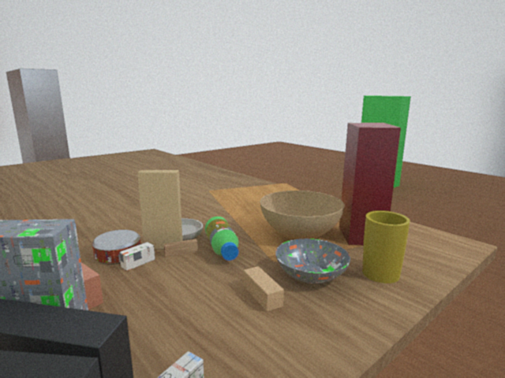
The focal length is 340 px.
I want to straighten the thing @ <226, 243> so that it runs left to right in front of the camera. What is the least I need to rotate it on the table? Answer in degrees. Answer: 73
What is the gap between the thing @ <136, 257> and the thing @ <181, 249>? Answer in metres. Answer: 0.020
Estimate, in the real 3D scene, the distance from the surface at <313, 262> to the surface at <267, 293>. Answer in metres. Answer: 0.164
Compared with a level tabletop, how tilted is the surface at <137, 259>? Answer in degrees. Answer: 90
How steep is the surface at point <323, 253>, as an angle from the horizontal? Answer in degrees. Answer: 48
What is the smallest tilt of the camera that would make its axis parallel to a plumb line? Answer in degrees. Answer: 74
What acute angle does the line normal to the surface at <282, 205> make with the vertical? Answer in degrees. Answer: 60
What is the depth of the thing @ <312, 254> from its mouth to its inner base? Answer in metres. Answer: 0.035
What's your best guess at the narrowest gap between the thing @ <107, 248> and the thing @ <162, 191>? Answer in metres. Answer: 0.006
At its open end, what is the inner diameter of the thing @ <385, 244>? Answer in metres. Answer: 0.058
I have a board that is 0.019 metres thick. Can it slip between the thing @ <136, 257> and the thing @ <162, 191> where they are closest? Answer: yep
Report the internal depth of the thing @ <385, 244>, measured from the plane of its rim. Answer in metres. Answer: 0.100
